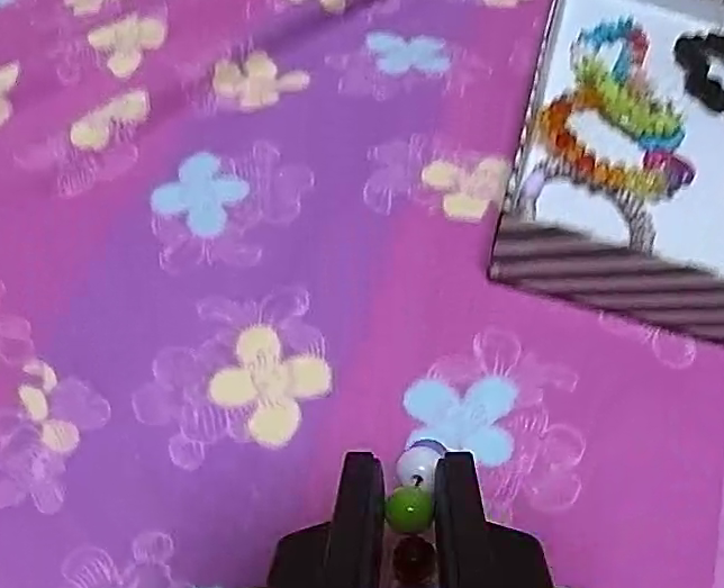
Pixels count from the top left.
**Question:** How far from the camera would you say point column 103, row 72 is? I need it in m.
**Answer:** 0.306

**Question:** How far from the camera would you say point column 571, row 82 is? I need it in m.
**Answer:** 0.306

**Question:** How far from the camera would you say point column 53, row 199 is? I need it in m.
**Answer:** 0.268

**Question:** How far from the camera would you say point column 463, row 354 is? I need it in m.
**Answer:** 0.229

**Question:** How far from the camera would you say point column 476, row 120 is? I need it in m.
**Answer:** 0.295

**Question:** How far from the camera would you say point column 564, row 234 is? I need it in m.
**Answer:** 0.211

